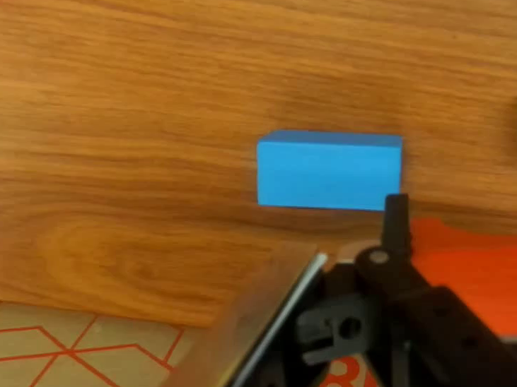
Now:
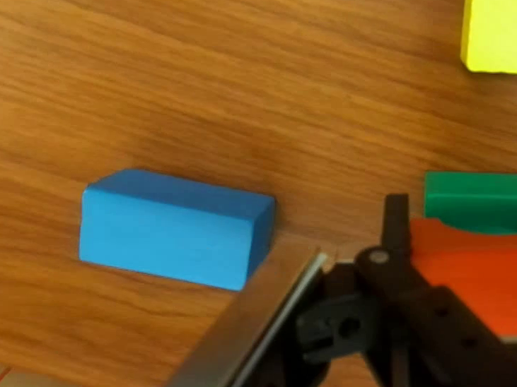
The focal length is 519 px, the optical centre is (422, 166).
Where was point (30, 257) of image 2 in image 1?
[199, 224]
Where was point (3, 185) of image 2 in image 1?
[171, 163]
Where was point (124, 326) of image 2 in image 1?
hidden
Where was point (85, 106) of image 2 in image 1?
[234, 83]
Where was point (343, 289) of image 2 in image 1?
on the gripper
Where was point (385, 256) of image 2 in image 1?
on the gripper
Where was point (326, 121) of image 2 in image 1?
[437, 61]
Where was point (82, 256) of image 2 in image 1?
[261, 201]
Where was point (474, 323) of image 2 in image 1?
on the gripper
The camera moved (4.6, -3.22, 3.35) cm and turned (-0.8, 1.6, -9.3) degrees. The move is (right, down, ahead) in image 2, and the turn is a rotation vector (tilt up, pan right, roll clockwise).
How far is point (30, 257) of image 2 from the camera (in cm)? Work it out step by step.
In image 1: (199, 224)
Lens distortion: small
Corrected for the turn = (199, 224) rotated by (0.8, -1.6, 9.3) degrees = (176, 179)
Shift in x = 176 - 30 = 146 px
Pixels from centre = 176 - 422 = -246 px
Depth = (focal length * move right - pixels from centre * move ahead) / shift = (519 * 4.6 - (-246) * 3.35) / 146 = (2387.4 - (-824.1)) / 146 = 3211.5 / 146 = 22.0 cm
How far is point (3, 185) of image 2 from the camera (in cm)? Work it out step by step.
In image 1: (171, 163)
Lens distortion: small
Corrected for the turn = (171, 163) rotated by (0.8, -1.6, 9.3) degrees = (157, 113)
Shift in x = 157 - 3 = 154 px
Pixels from centre = 157 - 422 = -265 px
Depth = (focal length * move right - pixels from centre * move ahead) / shift = (519 * 4.6 - (-265) * 3.35) / 154 = (2387.4 - (-887.75)) / 154 = 3275.15 / 154 = 21.3 cm
